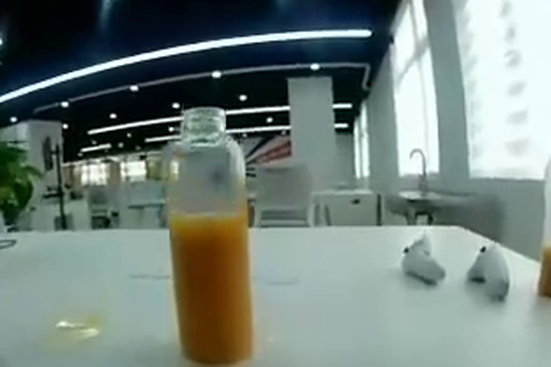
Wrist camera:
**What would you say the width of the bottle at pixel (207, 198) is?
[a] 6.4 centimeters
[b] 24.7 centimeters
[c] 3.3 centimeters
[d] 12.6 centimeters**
[a] 6.4 centimeters

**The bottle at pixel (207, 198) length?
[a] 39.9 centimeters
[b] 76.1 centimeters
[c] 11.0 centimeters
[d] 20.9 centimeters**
[d] 20.9 centimeters

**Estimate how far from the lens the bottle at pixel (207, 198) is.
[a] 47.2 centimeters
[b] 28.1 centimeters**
[b] 28.1 centimeters

